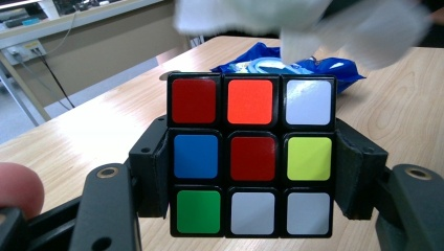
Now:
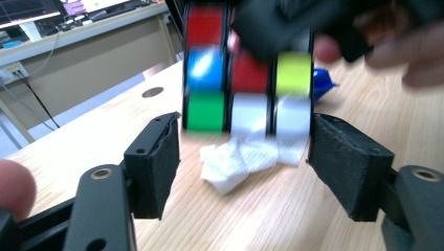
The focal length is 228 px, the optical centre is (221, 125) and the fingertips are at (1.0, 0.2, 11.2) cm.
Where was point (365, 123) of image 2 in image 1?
[391, 119]
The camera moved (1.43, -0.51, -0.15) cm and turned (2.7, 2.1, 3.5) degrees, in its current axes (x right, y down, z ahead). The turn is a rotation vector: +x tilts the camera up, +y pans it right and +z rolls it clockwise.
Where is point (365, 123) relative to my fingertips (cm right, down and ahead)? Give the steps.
Same point in image 1: (391, 119)
Lens distortion: small
Without the rotation = (391, 119) rotated by (-2.7, -2.1, -3.5) degrees = (378, 120)
Parallax in x = 378 − 365 = 13 px
Pixels from centre = 378 − 221 = 157 px
Depth = (focal length × move right − pixels from centre × move ahead) / parallax = (228 × 1.43 − 157 × (-0.15)) / 13 = (326.04 − (-23.55)) / 13 = 349.59 / 13 = 26.9 cm
Right of the camera ≈ 17.2 cm
Down from the camera ≈ -0.2 cm
From the fingertips = (right, down, depth) − fingertips = (17.2, -0.2, 26.9) − (1.0, 0.2, 11.2) = (16.2, -0.4, 15.7) cm
Between the fingers? no
